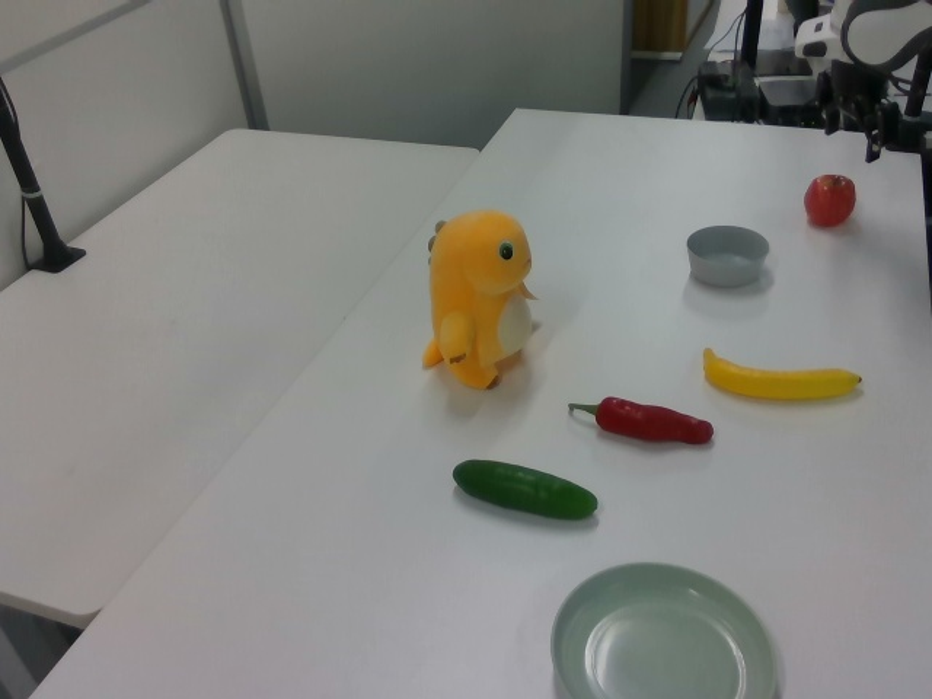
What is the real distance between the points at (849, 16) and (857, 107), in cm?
22.1
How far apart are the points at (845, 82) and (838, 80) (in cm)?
1.3
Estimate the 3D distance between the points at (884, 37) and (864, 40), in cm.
2.5
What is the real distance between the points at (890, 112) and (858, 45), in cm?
20.3
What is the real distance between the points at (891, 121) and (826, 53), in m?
0.14
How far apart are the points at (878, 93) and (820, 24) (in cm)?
13.1
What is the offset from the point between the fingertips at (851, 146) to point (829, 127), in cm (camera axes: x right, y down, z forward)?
-2.6, -3.4, 1.8
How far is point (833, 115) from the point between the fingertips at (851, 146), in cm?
5.5
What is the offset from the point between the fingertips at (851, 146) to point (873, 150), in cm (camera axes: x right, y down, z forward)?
1.0, 1.8, -5.2
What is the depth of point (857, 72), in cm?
123.8
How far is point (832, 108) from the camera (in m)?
1.34
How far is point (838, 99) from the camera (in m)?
1.32
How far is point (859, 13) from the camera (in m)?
1.08
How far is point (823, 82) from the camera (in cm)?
134.2
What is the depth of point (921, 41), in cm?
104.7
